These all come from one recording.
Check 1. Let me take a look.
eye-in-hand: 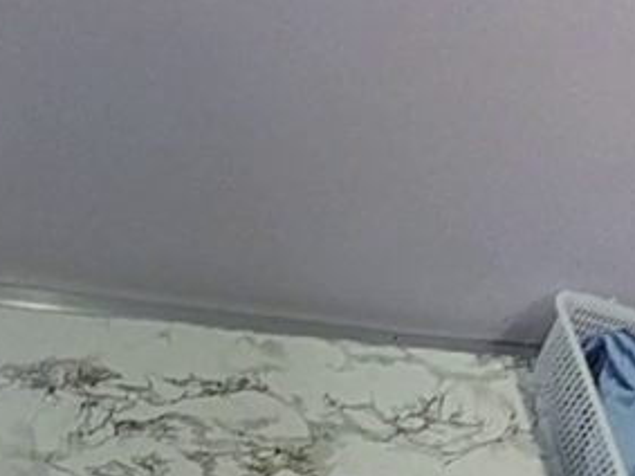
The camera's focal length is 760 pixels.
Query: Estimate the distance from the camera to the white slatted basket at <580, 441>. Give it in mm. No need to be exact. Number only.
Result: 772
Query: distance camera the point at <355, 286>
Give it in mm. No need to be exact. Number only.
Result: 781
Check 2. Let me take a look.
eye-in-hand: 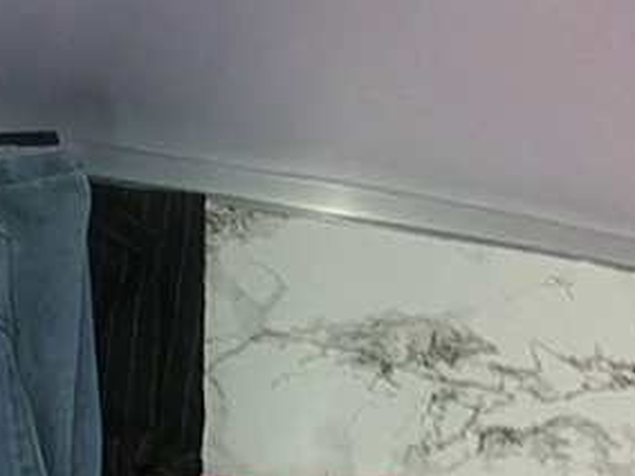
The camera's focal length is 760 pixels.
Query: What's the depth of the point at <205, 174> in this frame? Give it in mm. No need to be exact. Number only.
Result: 429
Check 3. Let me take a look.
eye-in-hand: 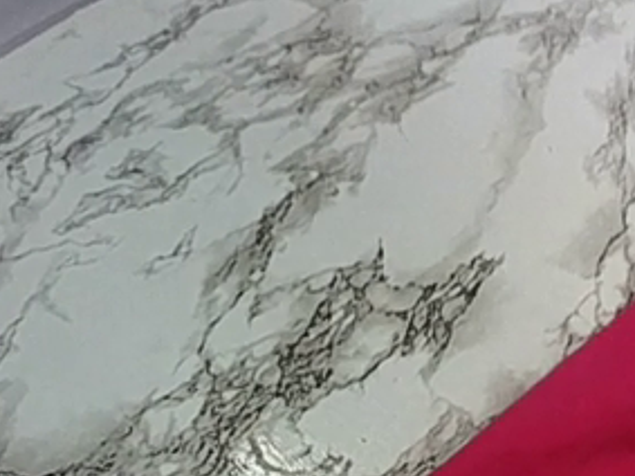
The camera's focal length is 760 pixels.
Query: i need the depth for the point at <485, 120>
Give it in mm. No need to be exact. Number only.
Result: 404
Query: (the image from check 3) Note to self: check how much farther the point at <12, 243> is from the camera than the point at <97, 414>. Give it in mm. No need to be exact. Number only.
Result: 57
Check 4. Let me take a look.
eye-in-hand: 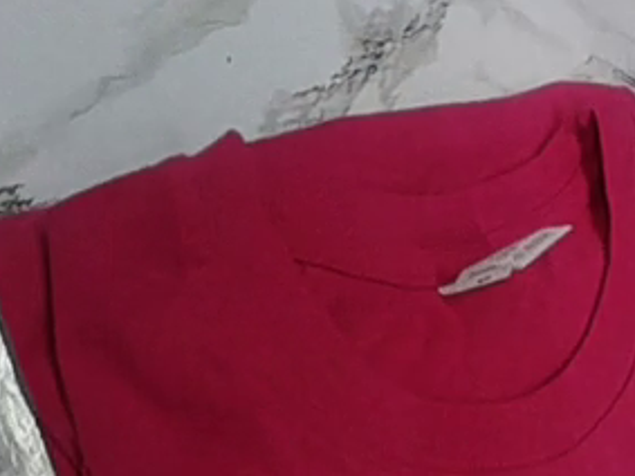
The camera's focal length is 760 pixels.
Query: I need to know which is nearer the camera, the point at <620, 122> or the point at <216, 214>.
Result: point at <216, 214>
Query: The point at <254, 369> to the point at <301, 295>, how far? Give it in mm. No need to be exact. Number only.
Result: 26
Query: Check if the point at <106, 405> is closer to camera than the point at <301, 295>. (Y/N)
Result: Y.
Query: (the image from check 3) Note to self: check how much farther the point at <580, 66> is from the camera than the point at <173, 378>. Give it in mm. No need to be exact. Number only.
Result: 108
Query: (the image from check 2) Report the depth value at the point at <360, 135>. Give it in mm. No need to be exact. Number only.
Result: 412
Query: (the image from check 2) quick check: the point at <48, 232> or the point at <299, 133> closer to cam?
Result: point at <48, 232>
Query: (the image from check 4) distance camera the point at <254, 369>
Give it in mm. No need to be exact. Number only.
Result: 196
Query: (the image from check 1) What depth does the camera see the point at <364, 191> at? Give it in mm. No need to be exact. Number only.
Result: 682
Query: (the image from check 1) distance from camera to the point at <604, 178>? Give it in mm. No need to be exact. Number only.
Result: 746
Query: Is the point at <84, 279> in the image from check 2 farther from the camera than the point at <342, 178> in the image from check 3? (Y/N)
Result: N.
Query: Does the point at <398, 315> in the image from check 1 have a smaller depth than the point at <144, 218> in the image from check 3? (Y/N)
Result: N.
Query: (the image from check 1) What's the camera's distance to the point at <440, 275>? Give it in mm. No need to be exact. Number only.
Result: 798
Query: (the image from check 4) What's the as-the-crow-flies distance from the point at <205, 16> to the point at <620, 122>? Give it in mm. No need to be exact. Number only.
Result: 163
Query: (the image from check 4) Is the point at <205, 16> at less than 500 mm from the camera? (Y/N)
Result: Y.
